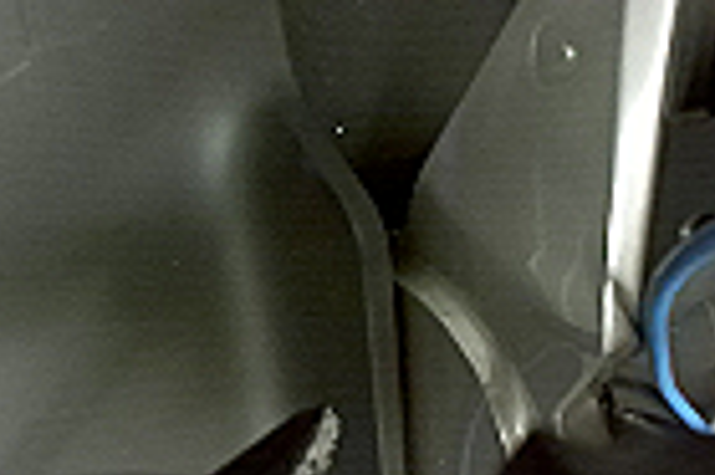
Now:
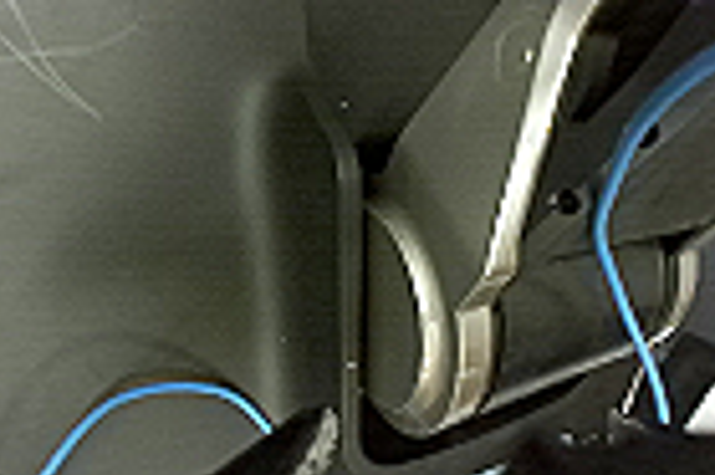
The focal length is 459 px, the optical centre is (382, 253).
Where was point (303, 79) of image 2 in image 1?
[287, 105]
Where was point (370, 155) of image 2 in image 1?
[378, 183]
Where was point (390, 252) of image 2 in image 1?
[440, 338]
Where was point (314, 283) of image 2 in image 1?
[335, 376]
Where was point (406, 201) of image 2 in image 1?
[446, 264]
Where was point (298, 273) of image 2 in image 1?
[313, 363]
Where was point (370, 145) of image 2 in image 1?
[377, 170]
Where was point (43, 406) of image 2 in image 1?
out of view
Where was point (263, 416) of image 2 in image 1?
out of view
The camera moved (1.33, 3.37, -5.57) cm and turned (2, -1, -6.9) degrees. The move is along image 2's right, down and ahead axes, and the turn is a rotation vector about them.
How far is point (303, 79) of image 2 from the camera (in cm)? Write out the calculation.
In image 1: (287, 105)
Lens distortion: small
Without the rotation = (287, 105) rotated by (-2, 1, 6.9) degrees = (314, 113)
Shift in y = 113 - 79 = 34 px
Pixels from centre = 113 - 253 = -140 px
Depth = (focal length * move down - pixels from centre * move ahead) / shift = (459 * 3.37 - (-140) * (-5.57)) / 34 = (1546.83 - 779.8) / 34 = 767.03 / 34 = 22.6 cm
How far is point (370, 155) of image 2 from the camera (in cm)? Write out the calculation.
In image 1: (378, 183)
Lens distortion: small
Without the rotation = (378, 183) rotated by (-2, 1, 6.9) degrees = (393, 200)
Shift in y = 200 - 155 = 45 px
Pixels from centre = 200 - 253 = -53 px
Depth = (focal length * move down - pixels from centre * move ahead) / shift = (459 * 3.37 - (-53) * (-5.57)) / 45 = (1546.83 - 295.21) / 45 = 1251.62 / 45 = 27.8 cm
